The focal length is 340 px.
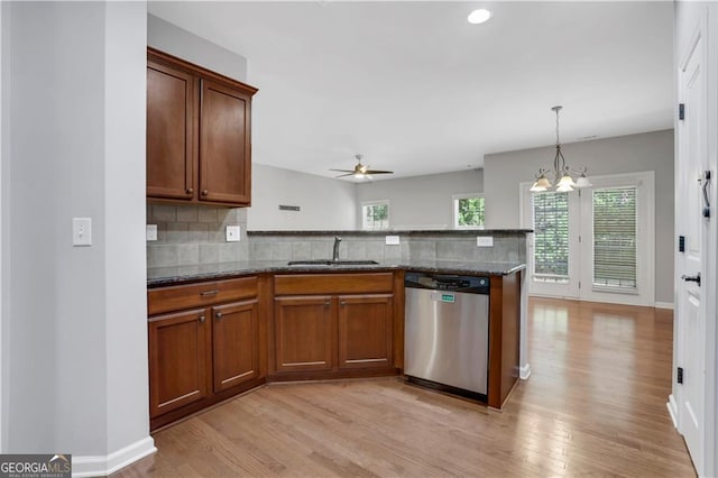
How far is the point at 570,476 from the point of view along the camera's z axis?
162 centimetres

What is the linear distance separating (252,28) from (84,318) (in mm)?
2252

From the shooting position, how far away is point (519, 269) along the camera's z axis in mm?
2580

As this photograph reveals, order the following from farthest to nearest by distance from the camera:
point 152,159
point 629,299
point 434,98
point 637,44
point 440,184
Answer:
point 440,184 → point 629,299 → point 434,98 → point 637,44 → point 152,159

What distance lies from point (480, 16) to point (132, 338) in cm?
300

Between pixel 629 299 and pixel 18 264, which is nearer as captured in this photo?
pixel 18 264

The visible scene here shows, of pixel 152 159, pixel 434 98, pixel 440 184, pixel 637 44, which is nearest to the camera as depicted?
pixel 152 159

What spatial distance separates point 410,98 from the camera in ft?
13.2

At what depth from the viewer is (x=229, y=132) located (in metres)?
2.60

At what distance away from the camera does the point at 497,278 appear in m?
2.23

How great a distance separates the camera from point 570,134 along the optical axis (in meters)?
5.40

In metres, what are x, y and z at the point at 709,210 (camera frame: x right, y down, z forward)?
(1.50, -0.12, 1.46)

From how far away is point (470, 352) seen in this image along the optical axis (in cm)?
235

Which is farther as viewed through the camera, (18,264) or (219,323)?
(219,323)

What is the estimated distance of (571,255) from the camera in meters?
5.88

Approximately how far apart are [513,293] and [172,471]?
2334mm

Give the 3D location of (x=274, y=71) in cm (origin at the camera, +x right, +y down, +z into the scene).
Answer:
(-82, -163, 332)

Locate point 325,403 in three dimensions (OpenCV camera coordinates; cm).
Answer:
(-23, 112, 234)

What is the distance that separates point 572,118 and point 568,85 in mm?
1224

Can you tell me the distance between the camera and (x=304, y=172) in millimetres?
8734

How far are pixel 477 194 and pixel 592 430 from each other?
6.70m

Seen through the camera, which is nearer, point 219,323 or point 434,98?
point 219,323

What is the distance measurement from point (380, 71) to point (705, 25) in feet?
7.70
